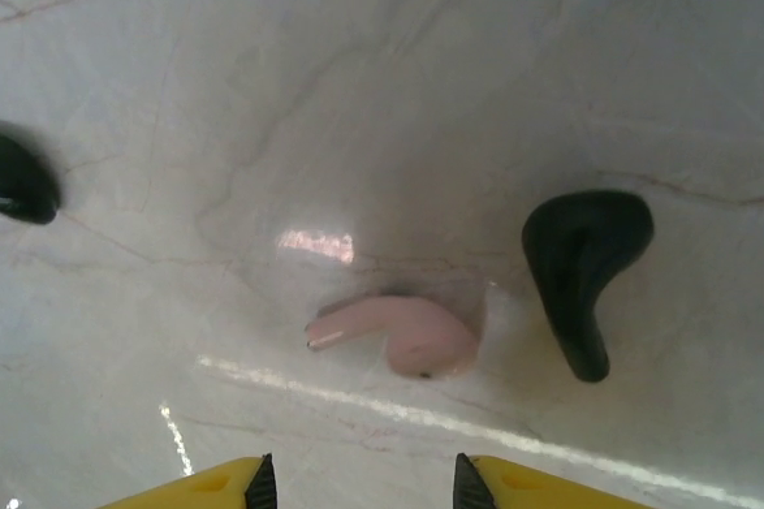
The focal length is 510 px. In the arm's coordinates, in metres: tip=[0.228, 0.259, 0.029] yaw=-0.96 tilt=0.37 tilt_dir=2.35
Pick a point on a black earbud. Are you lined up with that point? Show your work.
Black earbud: at (13, 182)
Where the gripper would land: (395, 412)
Error right in the picture ≈ -0.081 m
Error up in the picture ≈ 0.045 m
Picture right, in the arm's axes = (cos(yaw), sin(yaw)) = (cos(-0.96), sin(-0.96)) = (0.574, -0.819)
Picture up, in the arm's axes = (-sin(yaw), cos(yaw)) = (0.819, 0.574)
Move = error right * picture right + error up * picture up = -0.081 * (0.574, -0.819) + 0.045 * (0.819, 0.574) = (-0.010, 0.092) m
Goal = tip + move = (0.228, 0.259) + (-0.010, 0.092) = (0.218, 0.351) m
Length of the move = sqrt((-0.010)^2 + 0.092^2) = 0.093 m
Lined up (within 0.02 m)? 0.093 >= 0.02, so no
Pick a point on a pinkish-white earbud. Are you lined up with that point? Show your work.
Pinkish-white earbud: at (432, 345)
Where the gripper would land: (395, 412)
Error right in the picture ≈ 0.008 m
Error up in the picture ≈ 0.026 m
Picture right, in the arm's axes = (cos(yaw), sin(yaw)) = (cos(-0.96), sin(-0.96)) = (0.574, -0.819)
Picture up, in the arm's axes = (-sin(yaw), cos(yaw)) = (0.819, 0.574)
Move = error right * picture right + error up * picture up = 0.008 * (0.574, -0.819) + 0.026 * (0.819, 0.574) = (0.026, 0.008) m
Goal = tip + move = (0.228, 0.259) + (0.026, 0.008) = (0.254, 0.267) m
Length of the move = sqrt(0.026^2 + 0.008^2) = 0.027 m
Lined up (within 0.02 m)? 0.027 >= 0.02, so no
